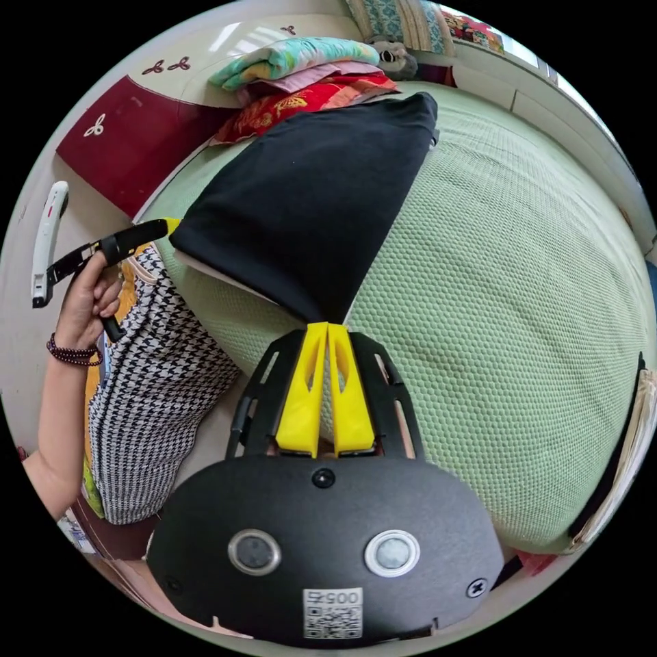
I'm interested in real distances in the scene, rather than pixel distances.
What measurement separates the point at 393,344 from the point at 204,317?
279mm

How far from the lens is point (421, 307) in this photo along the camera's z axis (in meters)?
0.174

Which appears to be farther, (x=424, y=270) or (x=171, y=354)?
(x=171, y=354)

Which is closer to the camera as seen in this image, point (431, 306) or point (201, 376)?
point (431, 306)

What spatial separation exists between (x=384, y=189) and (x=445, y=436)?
250 millimetres

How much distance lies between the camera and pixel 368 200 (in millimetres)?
161

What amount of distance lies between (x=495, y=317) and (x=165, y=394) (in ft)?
2.474

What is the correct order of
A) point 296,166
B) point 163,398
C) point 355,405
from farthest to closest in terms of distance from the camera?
point 163,398
point 296,166
point 355,405

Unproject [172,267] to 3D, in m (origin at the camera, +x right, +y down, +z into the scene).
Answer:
(-0.317, -0.131, 0.292)

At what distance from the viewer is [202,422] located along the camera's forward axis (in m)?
0.711

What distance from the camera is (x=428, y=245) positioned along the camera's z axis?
0.179 metres

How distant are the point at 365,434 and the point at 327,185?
220 millimetres

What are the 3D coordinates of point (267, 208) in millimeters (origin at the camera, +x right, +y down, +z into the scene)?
(-70, -138, 180)

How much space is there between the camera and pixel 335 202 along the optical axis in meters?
0.167

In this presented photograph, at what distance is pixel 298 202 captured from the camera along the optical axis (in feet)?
0.572

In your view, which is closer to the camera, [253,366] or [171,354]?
[253,366]

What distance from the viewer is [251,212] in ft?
0.599

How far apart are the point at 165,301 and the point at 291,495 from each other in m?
0.489

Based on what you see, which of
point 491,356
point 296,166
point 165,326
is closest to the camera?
point 491,356

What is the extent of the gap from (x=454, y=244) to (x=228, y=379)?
2.522 ft

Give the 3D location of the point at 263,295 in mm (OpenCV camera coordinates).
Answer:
(-68, -38, 186)

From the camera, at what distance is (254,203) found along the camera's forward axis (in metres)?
0.181

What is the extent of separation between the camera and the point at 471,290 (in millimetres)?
163
